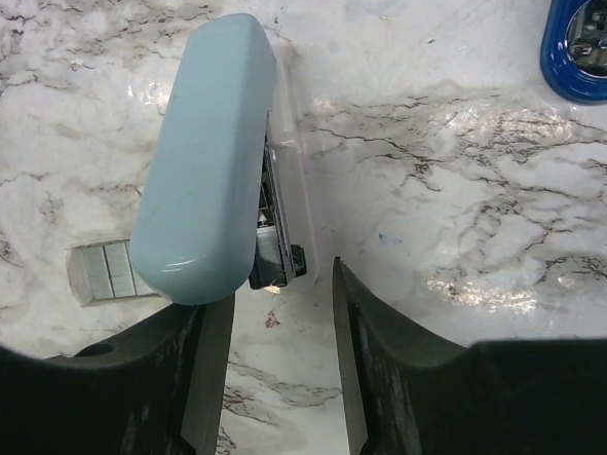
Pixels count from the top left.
> What's the camera's distance to the spot at pixel (524, 295)?
The depth is 16.3 centimetres.
> Quick one: depth of the spot at pixel (391, 30)?
The spot at pixel (391, 30) sits about 15.9 centimetres away.
> How far back from the lens is the spot at pixel (434, 219)?
Roughly 16.6 centimetres.
> How far from the spot at pixel (391, 30) is the spot at pixel (409, 205)?
approx 7.1 centimetres
